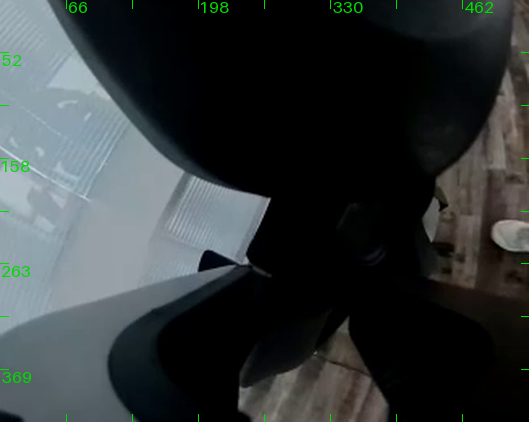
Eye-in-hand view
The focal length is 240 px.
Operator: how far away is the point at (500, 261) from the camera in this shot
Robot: approximately 70.2 cm
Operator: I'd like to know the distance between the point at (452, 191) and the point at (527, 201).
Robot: approximately 33.6 cm
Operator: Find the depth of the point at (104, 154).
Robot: approximately 83.2 cm
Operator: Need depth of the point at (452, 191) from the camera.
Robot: approximately 89.3 cm
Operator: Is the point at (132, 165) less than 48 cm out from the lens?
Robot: no
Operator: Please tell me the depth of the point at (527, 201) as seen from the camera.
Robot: approximately 66.9 cm
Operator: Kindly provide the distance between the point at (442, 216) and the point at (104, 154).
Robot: approximately 138.0 cm
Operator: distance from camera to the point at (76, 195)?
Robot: approximately 79.5 cm
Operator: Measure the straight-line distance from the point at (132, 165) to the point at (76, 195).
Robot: approximately 22.7 cm
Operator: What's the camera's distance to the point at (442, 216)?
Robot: approximately 89.6 cm
